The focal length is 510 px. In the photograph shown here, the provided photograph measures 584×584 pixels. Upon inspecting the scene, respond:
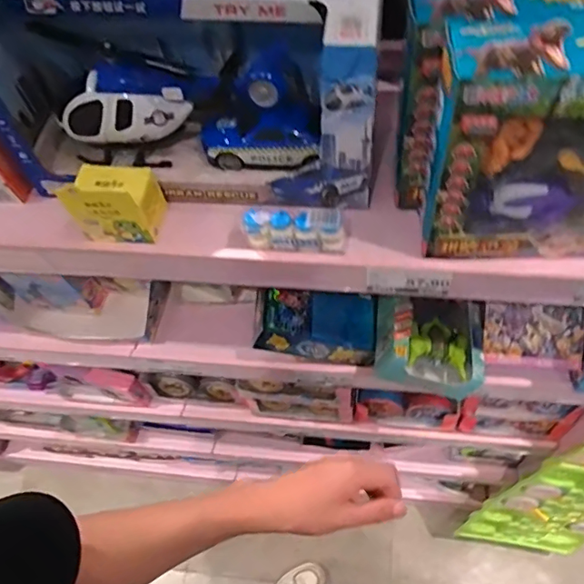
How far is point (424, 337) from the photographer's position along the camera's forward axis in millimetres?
701

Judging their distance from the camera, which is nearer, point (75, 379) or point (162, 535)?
point (162, 535)

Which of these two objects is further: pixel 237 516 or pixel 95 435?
pixel 95 435

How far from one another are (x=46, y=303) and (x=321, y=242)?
1.816 ft

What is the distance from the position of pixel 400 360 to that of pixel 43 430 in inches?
42.31

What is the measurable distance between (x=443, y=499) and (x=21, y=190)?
1.29 m

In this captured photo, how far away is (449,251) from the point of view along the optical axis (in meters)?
0.52

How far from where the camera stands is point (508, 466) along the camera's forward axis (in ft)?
3.77

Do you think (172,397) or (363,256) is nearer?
(363,256)

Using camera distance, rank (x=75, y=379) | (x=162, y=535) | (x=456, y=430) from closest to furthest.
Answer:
(x=162, y=535)
(x=456, y=430)
(x=75, y=379)

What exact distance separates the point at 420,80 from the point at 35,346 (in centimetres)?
72.8

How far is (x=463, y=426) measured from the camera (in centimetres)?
93.9

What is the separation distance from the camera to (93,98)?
21.70 inches

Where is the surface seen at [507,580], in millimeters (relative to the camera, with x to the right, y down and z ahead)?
(625, 839, 1363)

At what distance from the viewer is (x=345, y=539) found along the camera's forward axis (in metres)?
1.48

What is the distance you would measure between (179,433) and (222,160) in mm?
897

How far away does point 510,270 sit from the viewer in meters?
0.51

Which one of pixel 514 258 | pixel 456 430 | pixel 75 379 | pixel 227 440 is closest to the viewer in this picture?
pixel 514 258

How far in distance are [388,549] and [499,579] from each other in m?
0.33

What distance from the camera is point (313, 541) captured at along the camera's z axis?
1.50 meters

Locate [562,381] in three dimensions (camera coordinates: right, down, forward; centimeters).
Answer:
(40.2, 13.4, 71.1)

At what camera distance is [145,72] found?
57.0 cm

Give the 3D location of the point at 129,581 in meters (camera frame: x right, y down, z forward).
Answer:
(-0.146, 0.263, 0.452)
